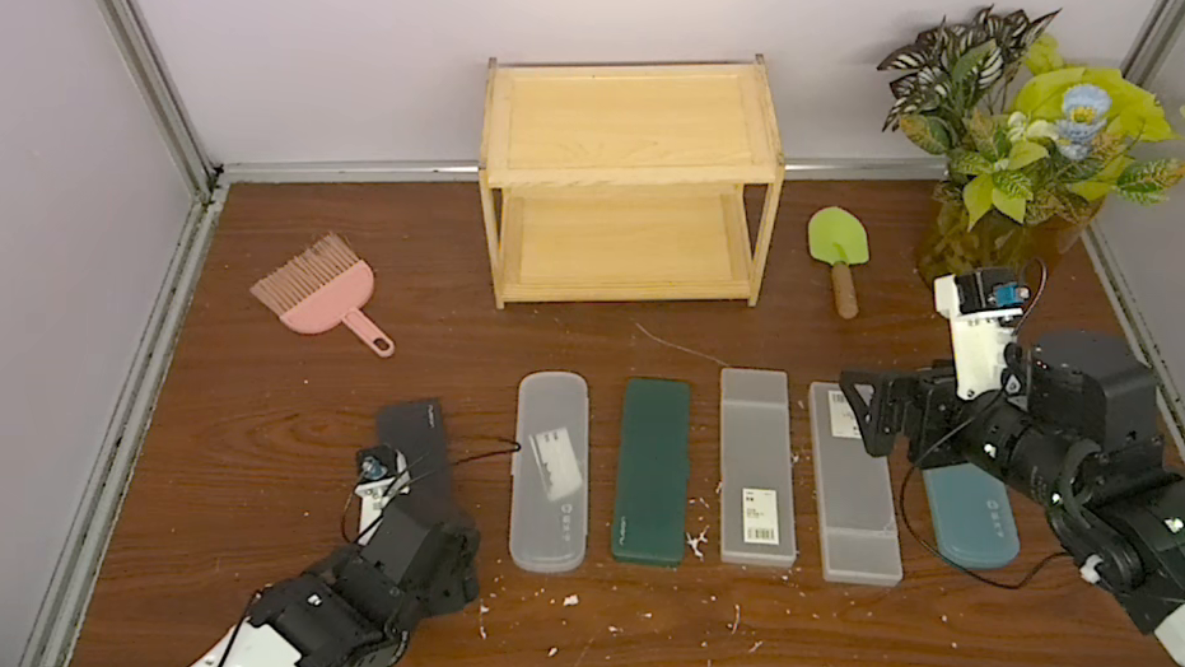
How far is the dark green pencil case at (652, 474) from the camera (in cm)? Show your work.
True span ≈ 19.9 cm
Endpoints: (649, 567), (654, 380)
Apparent span = √((654 − 649)² + (567 − 380)²) = 187 px
Focal length ≈ 920 px
Depth = focal length × true span / apparent span = 920 × 19.9 / 187 = 97.9 cm
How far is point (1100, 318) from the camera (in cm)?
109.4
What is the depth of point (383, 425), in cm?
97.3
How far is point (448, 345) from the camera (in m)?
1.06
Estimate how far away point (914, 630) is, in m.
0.86
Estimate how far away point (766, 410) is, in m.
0.99
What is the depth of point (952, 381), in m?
0.66
